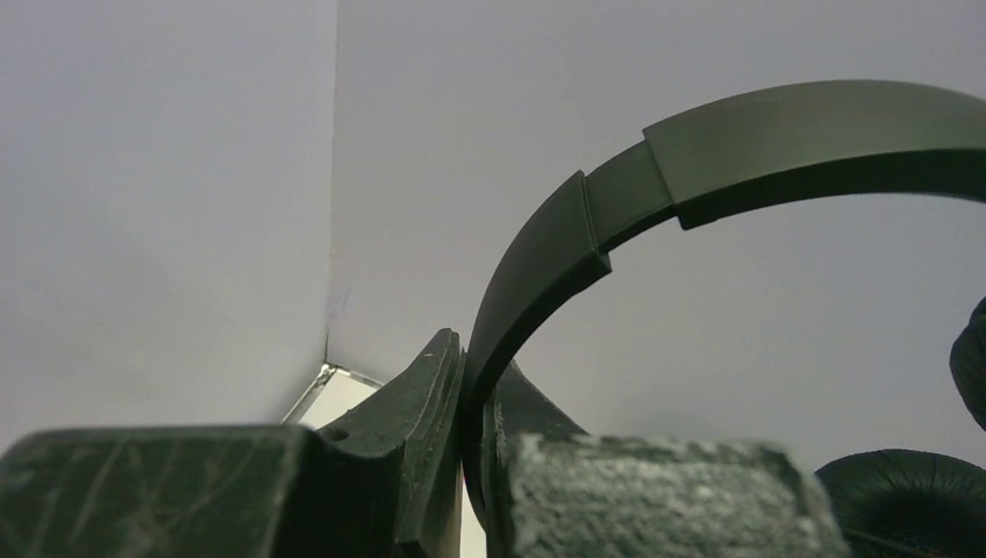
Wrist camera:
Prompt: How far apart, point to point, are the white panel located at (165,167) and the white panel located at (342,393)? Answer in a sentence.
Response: They're about 53.0 cm apart.

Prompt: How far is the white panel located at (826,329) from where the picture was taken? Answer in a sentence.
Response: I'd say 56.6 cm.

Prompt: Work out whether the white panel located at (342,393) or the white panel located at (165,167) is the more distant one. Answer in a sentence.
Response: The white panel located at (342,393) is the more distant one.

